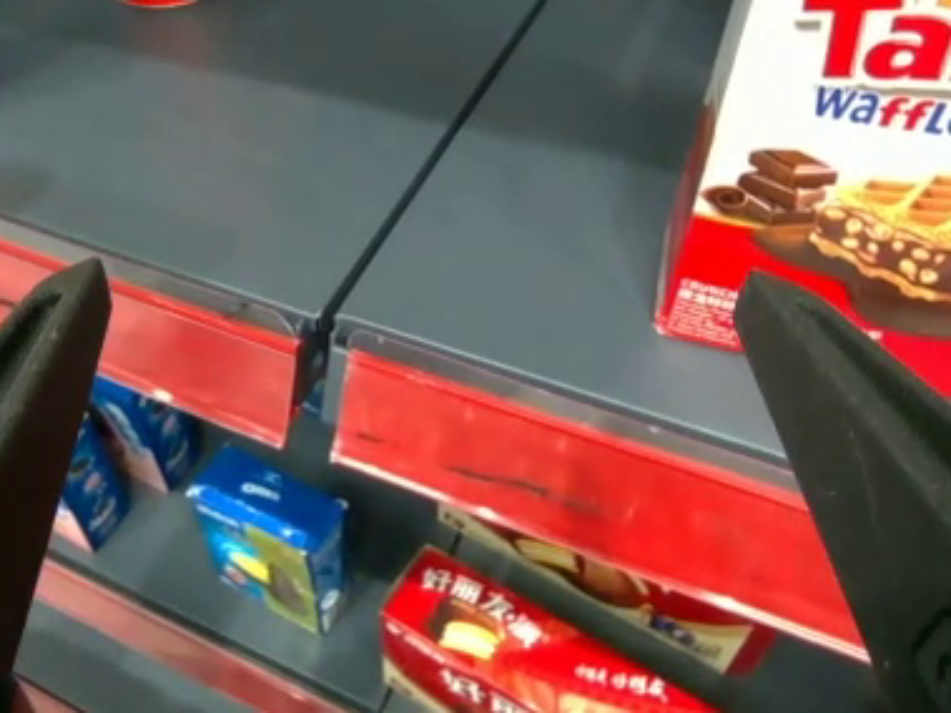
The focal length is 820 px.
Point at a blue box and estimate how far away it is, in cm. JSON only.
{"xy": [269, 520], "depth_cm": 54.5}
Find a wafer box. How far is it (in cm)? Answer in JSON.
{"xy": [934, 166], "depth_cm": 20.0}
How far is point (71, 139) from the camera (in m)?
0.364
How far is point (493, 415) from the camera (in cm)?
25.7
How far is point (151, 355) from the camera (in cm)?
31.1
